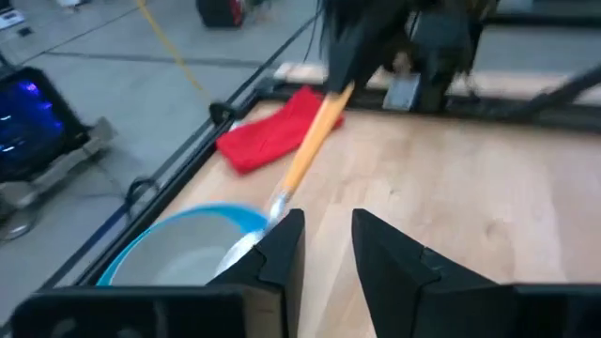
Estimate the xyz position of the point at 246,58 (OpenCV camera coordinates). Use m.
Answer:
(-0.596, -1.206, 3.223)

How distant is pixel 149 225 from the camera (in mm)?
465

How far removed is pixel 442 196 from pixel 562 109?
0.288 m

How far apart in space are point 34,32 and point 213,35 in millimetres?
3121

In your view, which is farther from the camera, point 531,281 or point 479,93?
point 479,93

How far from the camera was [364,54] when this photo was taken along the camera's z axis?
0.737 ft

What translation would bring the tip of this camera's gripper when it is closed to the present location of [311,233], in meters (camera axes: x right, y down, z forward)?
(0.002, 0.065, 0.309)

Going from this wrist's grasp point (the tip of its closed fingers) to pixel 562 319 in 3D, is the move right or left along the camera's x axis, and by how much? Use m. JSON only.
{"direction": "right", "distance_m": 0.021}

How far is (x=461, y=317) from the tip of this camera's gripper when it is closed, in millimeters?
65

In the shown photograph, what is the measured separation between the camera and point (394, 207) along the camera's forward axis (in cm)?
42.9

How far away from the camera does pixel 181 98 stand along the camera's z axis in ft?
8.998

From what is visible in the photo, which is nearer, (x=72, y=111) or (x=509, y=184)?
(x=509, y=184)

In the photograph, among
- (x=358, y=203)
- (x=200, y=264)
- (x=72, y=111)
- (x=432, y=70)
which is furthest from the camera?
(x=72, y=111)

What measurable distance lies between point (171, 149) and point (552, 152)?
7.070ft

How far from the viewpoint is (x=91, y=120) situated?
2.324m

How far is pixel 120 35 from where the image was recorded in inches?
174.58

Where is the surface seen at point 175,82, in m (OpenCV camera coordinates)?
(-1.265, -0.893, 3.003)

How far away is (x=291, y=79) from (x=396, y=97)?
0.258m

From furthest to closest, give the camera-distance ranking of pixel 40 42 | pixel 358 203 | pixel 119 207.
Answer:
pixel 40 42, pixel 119 207, pixel 358 203

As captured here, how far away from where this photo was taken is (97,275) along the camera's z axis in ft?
1.299

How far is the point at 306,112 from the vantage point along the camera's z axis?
604 millimetres

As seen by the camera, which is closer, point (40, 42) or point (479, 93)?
point (479, 93)

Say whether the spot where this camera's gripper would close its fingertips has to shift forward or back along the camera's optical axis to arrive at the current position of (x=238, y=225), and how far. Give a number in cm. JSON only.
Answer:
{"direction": "forward", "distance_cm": 25.5}

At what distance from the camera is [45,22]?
4.922 m

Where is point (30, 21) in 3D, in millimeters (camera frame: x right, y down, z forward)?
(-4333, -2404, 4800)

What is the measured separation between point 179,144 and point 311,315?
6.871ft

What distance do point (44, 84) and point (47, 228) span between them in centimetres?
91.3
